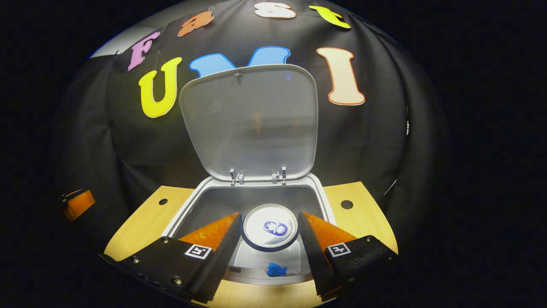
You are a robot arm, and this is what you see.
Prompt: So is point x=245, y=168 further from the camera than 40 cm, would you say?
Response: No

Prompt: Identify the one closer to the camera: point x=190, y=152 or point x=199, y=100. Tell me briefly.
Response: That's point x=199, y=100.

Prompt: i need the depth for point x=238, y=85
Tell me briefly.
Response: Point x=238, y=85 sits about 14.4 cm away.

